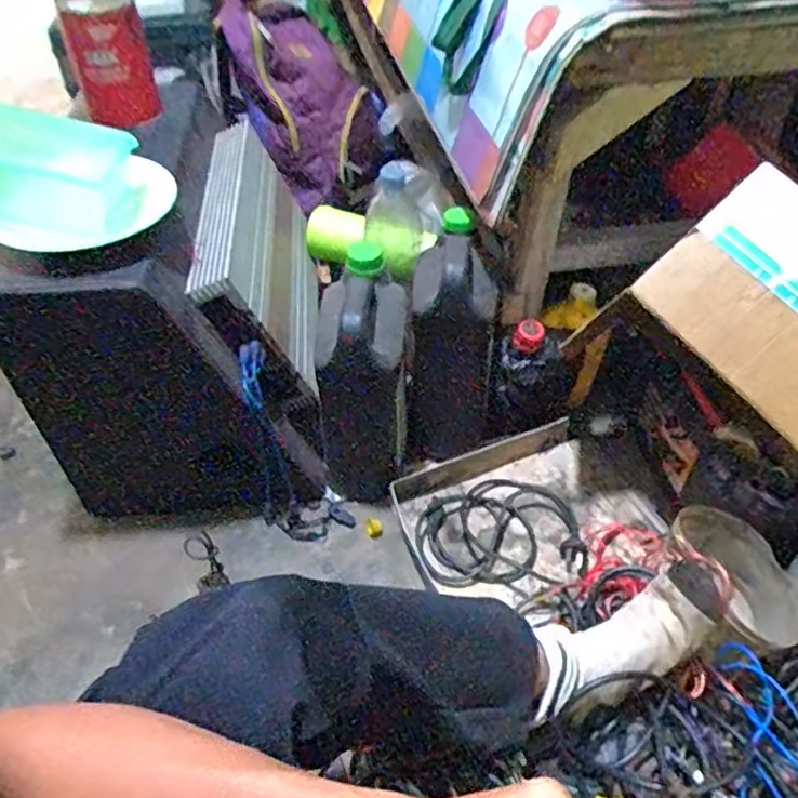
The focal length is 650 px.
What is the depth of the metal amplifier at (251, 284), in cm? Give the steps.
Endpoints: (243, 122), (291, 410)
Actual size ≈ 42.0 cm
Apparent size = √((291 - 243)² + (410 - 122)²) = 292 px
Distance = focal length × actual size / apparent size = 650 × 42.0 / 292 = 93.5 cm
